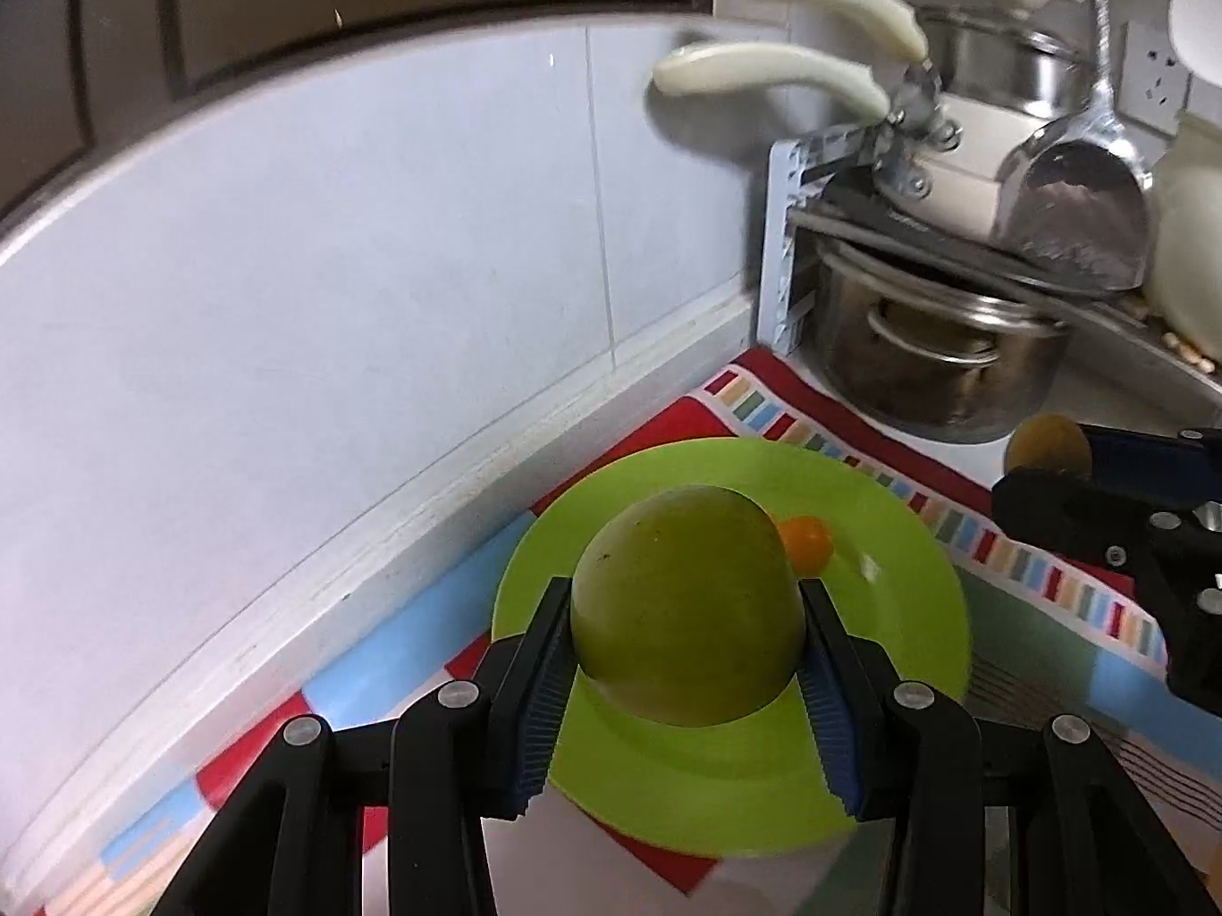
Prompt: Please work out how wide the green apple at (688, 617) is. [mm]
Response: About 42 mm, judging by the image.

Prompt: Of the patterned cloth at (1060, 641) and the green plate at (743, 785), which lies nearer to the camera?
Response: It looks like the green plate is nearer.

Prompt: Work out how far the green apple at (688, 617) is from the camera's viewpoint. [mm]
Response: Maybe 87 mm.

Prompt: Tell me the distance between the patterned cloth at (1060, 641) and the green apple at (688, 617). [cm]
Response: Somewhere around 25.7 cm.

